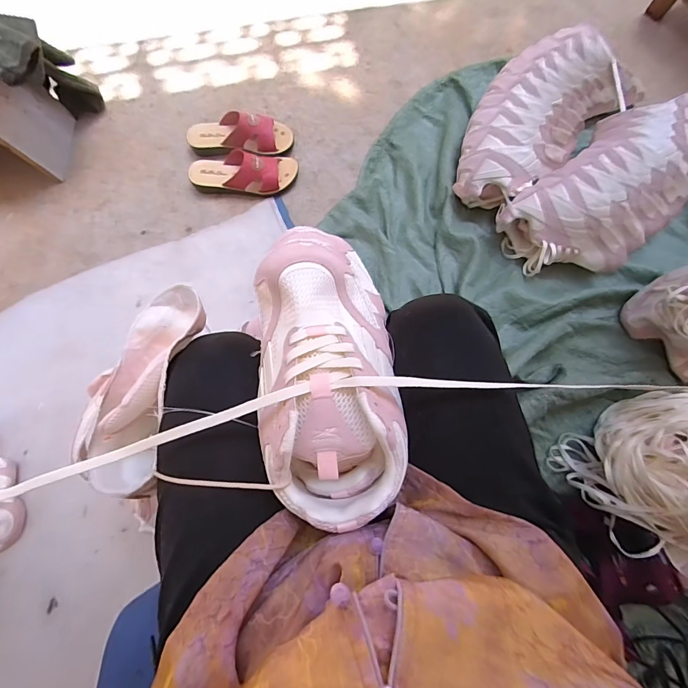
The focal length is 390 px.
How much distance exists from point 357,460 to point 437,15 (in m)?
1.225

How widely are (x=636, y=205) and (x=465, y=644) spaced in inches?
35.40

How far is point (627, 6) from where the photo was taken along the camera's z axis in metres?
1.090

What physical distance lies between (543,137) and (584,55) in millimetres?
191

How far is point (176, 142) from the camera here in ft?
2.990

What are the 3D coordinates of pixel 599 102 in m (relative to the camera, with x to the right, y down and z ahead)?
(0.577, -0.545, 0.887)

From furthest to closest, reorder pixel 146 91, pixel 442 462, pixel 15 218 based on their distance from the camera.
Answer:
1. pixel 146 91
2. pixel 15 218
3. pixel 442 462

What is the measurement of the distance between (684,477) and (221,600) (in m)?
0.695

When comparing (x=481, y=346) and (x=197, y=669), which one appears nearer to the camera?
(x=197, y=669)

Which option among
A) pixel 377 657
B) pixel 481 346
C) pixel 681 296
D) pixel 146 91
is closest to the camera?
pixel 377 657

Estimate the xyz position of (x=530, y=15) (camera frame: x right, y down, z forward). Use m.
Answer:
(0.515, -0.906, 1.084)

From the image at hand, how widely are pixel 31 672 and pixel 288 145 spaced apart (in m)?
1.123

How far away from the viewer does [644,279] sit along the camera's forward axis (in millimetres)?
819

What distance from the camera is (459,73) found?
96.0cm

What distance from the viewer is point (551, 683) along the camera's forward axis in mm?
190

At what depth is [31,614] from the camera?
0.693 metres

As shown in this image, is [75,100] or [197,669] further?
[75,100]

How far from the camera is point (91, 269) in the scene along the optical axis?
82.3 centimetres

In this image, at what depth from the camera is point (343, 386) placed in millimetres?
307

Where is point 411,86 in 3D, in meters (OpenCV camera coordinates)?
(0.164, -0.632, 0.962)

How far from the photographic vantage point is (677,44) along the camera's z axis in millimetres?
1025

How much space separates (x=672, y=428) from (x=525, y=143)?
0.573m
